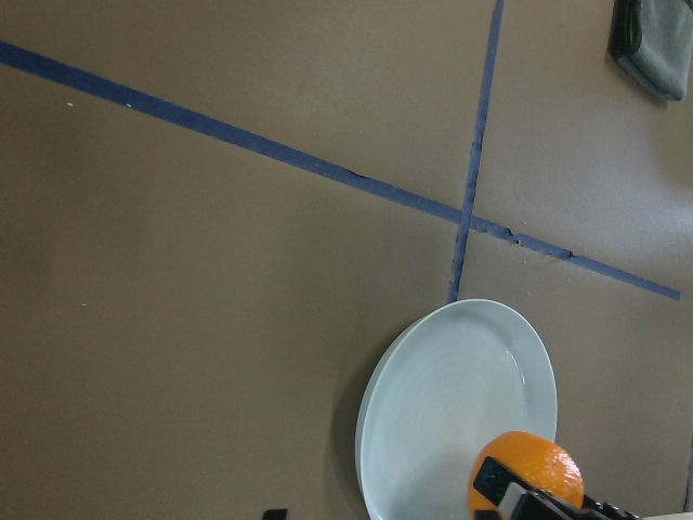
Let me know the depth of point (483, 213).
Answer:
385 millimetres.
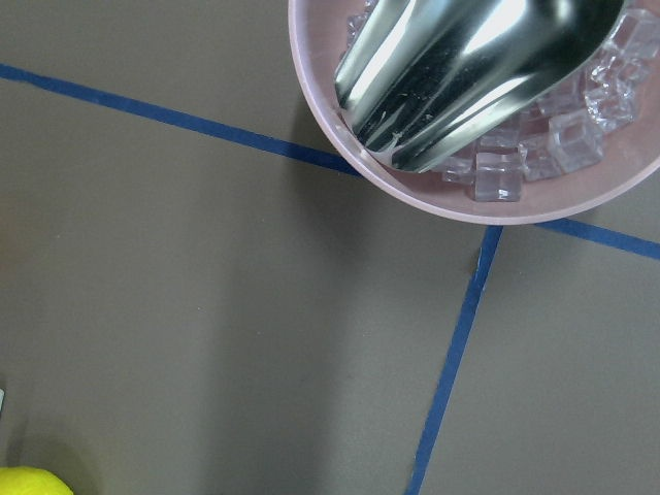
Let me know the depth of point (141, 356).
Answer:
349 millimetres.
